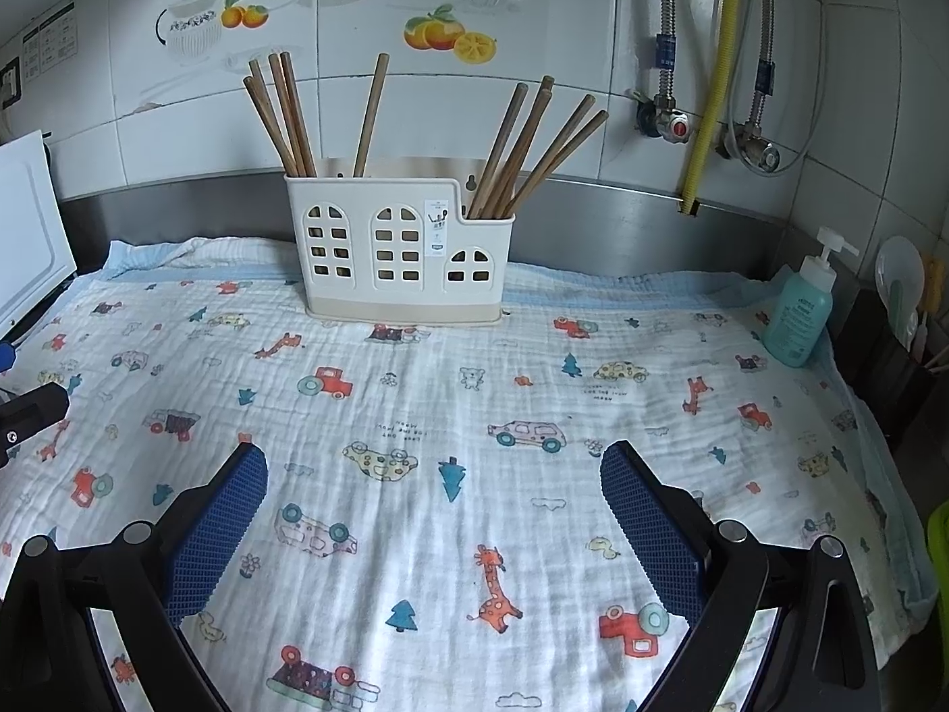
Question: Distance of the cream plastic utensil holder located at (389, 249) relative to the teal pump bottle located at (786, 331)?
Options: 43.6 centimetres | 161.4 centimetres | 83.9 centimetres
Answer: 43.6 centimetres

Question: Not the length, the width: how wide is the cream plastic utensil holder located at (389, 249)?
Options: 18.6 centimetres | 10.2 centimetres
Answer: 18.6 centimetres

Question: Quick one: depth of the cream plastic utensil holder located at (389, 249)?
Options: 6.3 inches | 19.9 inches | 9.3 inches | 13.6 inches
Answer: 13.6 inches

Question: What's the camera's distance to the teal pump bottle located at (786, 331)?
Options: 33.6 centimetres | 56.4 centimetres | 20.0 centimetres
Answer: 33.6 centimetres

